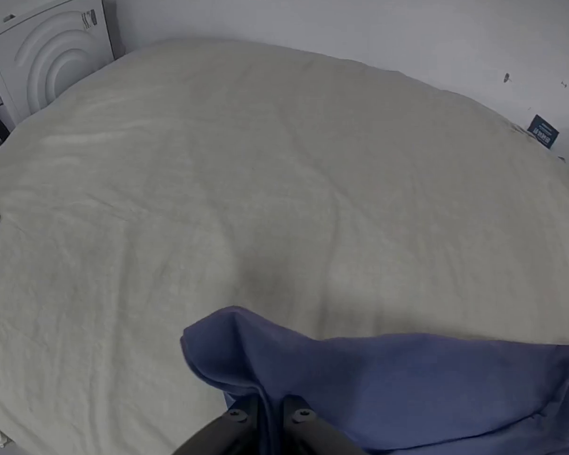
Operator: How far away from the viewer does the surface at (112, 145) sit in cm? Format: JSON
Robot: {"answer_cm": 39}
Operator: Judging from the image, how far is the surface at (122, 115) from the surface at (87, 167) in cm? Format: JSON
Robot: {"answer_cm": 16}
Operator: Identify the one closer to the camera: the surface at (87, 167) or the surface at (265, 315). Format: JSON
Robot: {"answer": "surface at (265, 315)"}
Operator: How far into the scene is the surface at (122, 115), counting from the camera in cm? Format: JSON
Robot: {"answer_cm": 45}
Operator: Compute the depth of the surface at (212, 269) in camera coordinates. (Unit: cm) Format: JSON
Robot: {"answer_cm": 27}
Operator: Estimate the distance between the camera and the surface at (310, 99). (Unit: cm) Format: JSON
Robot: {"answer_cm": 53}
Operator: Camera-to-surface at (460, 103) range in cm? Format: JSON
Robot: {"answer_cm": 76}
